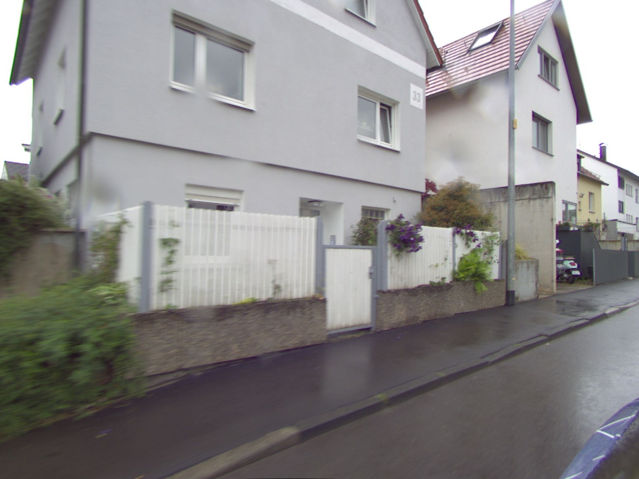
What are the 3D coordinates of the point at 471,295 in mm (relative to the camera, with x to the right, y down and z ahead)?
(2835, 1023, 7702)

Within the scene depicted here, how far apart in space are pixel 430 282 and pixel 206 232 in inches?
169

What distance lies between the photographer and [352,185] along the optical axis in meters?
8.91

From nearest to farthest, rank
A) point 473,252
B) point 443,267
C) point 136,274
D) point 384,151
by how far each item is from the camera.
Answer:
point 136,274, point 443,267, point 473,252, point 384,151

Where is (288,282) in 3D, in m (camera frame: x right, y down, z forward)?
(-0.39, 0.50, 4.86)

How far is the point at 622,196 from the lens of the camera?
3580 centimetres

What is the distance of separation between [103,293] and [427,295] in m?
4.89

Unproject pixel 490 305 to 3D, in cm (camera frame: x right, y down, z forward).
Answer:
(337, 125, 816)

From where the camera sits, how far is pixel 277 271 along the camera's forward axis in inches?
186

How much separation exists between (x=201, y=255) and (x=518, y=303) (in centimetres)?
747

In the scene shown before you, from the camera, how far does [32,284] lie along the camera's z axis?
5131 mm

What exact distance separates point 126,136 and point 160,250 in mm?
2662

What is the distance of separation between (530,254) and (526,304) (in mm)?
2659

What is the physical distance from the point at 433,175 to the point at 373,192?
25.7 feet

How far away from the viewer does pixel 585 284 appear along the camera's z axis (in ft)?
43.1

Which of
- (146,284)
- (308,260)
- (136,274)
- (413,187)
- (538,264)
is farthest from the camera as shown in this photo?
(538,264)

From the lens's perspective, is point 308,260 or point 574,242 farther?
point 574,242

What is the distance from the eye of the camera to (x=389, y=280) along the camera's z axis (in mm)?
6230

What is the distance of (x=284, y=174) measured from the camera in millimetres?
7619

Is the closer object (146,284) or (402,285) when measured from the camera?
(146,284)

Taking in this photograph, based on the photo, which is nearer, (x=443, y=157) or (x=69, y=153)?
(x=69, y=153)

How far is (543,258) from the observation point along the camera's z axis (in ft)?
36.0

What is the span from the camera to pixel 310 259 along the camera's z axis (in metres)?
5.11
